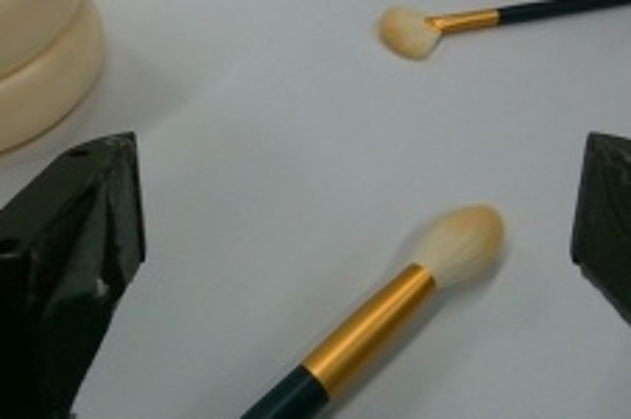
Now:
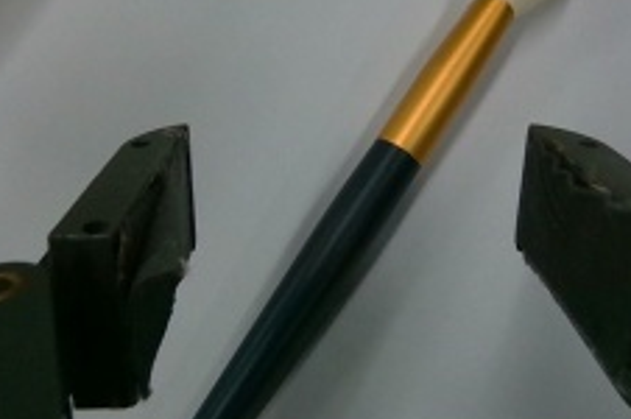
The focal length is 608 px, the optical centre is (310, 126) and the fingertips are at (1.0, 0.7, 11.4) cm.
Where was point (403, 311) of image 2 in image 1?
out of view
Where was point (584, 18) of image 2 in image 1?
[502, 301]
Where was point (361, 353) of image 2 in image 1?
out of view
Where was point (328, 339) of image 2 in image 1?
out of view
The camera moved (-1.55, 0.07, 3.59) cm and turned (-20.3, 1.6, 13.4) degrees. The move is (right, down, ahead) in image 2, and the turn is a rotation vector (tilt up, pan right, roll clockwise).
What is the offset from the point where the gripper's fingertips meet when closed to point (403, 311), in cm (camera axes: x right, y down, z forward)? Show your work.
In image 1: out of view, so can't triangulate
Depth by eye ≈ 13.4 cm
Right of the camera = (x - centre x) * depth / focal length = (403 - 310) * 13.4 / 608 = 2.0 cm
Down from the camera = (y - centre y) * depth / focal length = (311 - 126) * 13.4 / 608 = 4.1 cm
Offset = (right, down, depth) - fingertips = (2.0, 4.1, 13.4) - (1.0, 0.7, 11.4) = (1.0, 3.4, 2.0) cm
Between the fingers? no
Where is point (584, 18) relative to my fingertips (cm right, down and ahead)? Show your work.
In image 1: (502, 301)
Lens distortion: small
With the camera's turn undone = (502, 301) rotated by (20.3, -1.6, -13.4) degrees = (488, 37)
Disparity in x = 488 - 584 = -96 px
Pixels from centre = 488 - 310 = 178 px
Depth = (focal length * move right - pixels from centre * move ahead) / disparity = (608 * (-1.55) - 178 * 3.59) / (-96) = (-942.4 - 639.02) / (-96) = -1581.42 / (-96) = 16.5 cm
Right of the camera = (x - centre x) * depth / focal length = (584 - 310) * 16.5 / 608 = 7.4 cm
Down from the camera = (y - centre y) * depth / focal length = (18 - 126) * 16.5 / 608 = -2.9 cm
Offset = (right, down, depth) - fingertips = (7.4, -2.9, 16.5) - (1.0, 0.7, 11.4) = (6.4, -3.6, 5.1) cm
Between the fingers? no
